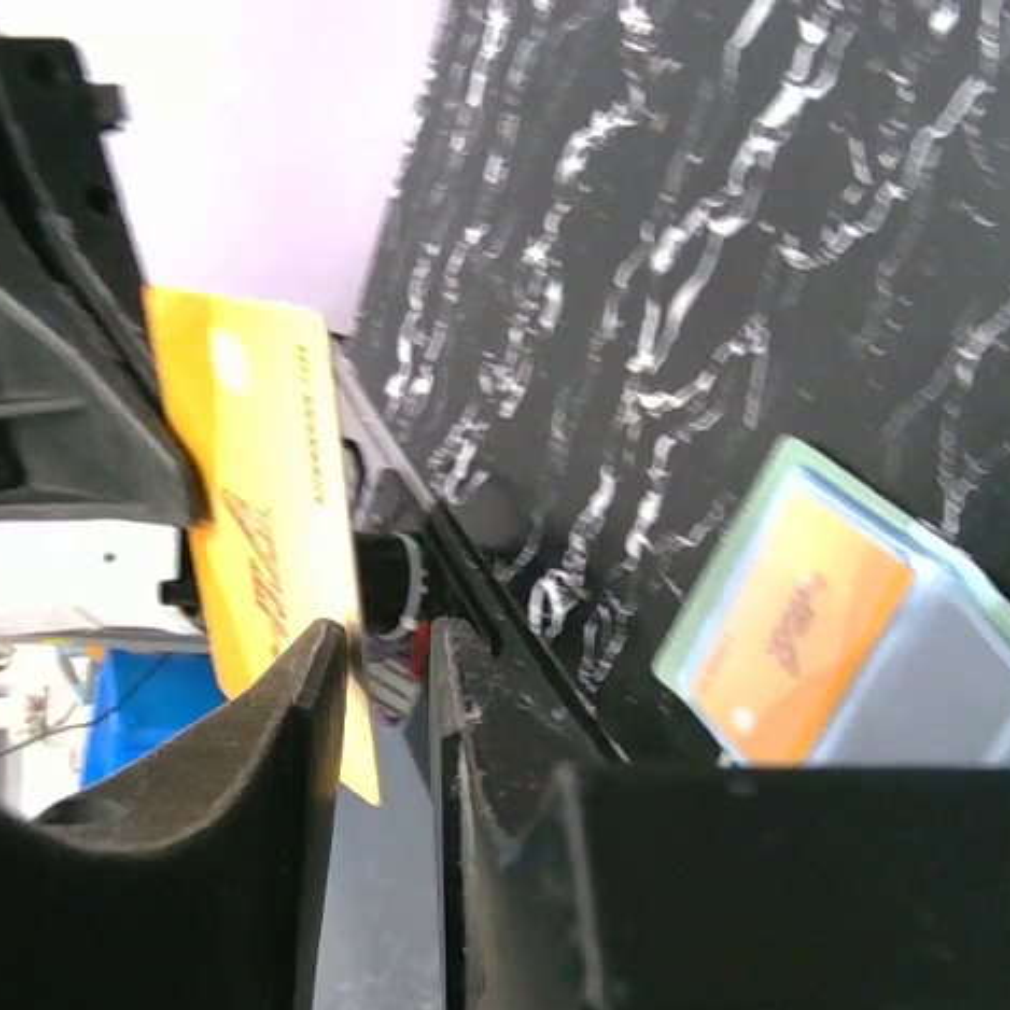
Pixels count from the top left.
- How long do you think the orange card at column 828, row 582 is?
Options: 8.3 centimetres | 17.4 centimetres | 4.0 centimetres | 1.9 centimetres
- 8.3 centimetres
